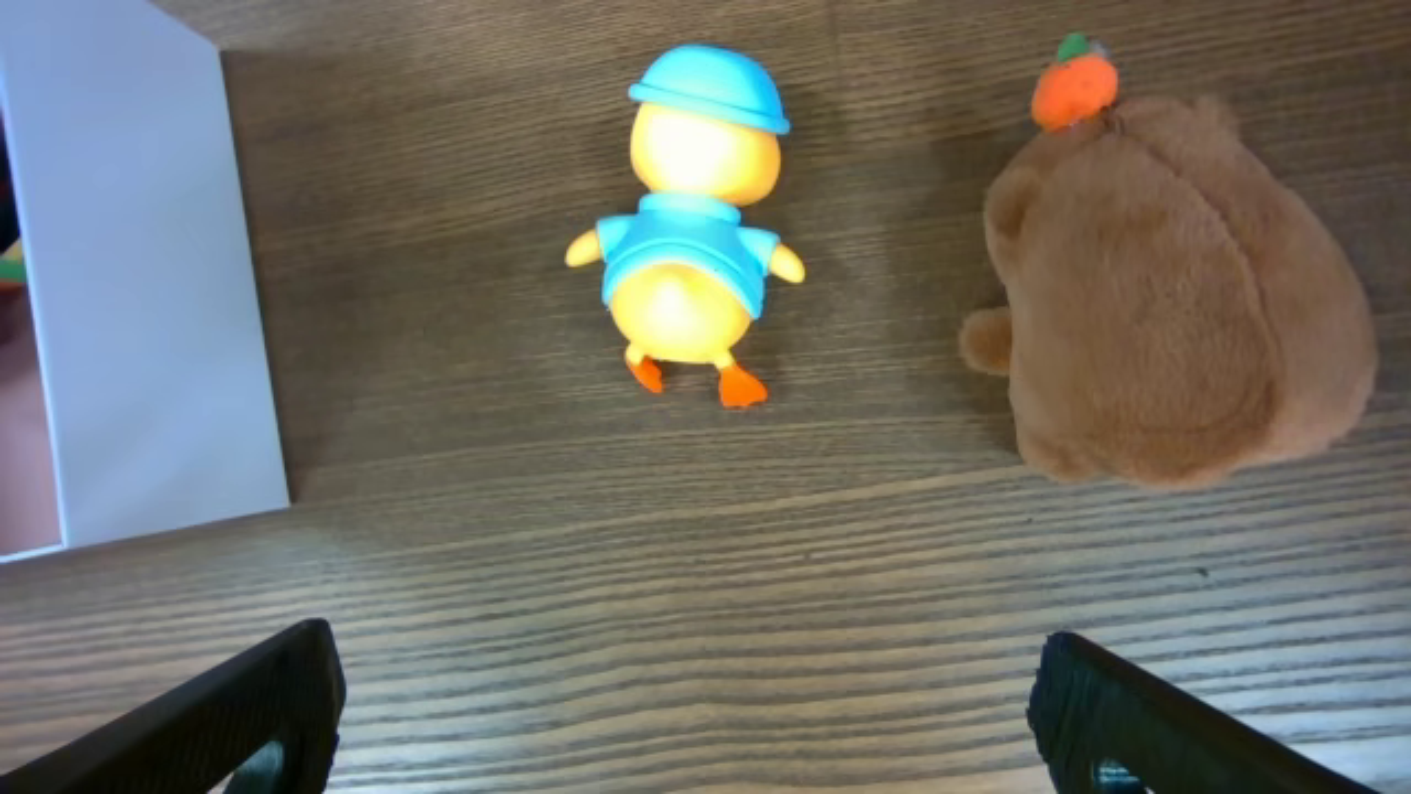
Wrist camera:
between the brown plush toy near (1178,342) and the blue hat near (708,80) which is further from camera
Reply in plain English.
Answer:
In this photo, of the brown plush toy near (1178,342) and the blue hat near (708,80), the more distant one is the blue hat.
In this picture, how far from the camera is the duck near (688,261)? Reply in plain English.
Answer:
The duck near (688,261) lies at roughly 218 mm from the camera.
